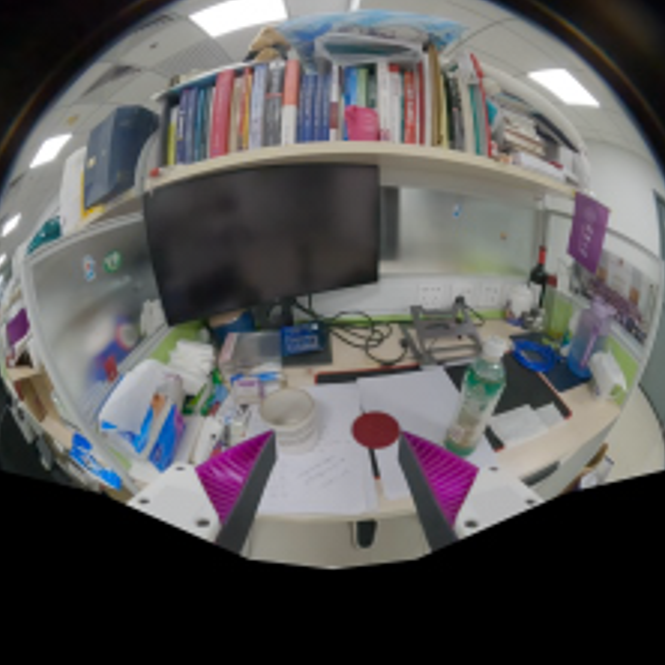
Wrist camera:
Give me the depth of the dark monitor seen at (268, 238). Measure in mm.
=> 543
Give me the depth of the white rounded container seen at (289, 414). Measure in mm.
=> 459
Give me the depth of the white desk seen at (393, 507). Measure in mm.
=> 317
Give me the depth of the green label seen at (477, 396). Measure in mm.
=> 308
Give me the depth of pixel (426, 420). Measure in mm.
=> 457
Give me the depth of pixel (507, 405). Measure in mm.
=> 456
